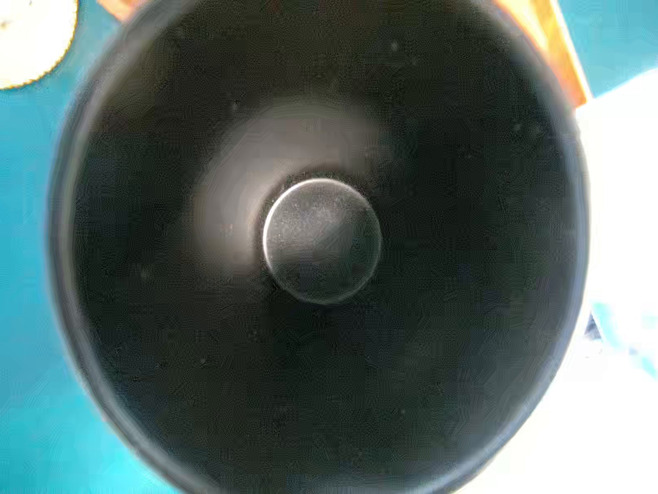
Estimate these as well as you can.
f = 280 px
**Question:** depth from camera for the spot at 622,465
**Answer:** 8.5 in

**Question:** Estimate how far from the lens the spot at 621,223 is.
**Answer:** 8.1 in

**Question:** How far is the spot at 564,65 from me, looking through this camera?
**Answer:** 7.7 in

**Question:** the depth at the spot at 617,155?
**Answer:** 8.0 in

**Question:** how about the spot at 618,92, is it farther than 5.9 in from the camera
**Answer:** yes

